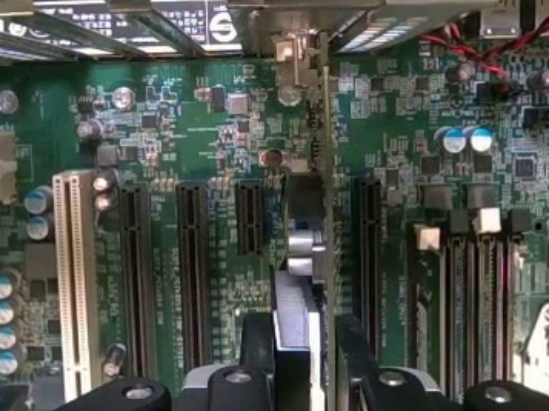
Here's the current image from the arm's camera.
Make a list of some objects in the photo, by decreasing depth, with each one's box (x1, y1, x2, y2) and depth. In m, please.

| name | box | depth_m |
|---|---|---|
| black expansion slot | [118, 183, 157, 377] | 0.214 |
| black expansion slot | [235, 180, 265, 254] | 0.212 |
| black expansion slot | [177, 182, 212, 374] | 0.211 |
| black expansion slot | [352, 179, 381, 359] | 0.211 |
| blue silver capacitor | [26, 214, 54, 242] | 0.211 |
| blue silver capacitor | [23, 186, 54, 216] | 0.211 |
| blue silver capacitor | [435, 126, 466, 155] | 0.208 |
| blue silver capacitor | [464, 126, 494, 154] | 0.206 |
| white pci slot | [52, 169, 103, 402] | 0.204 |

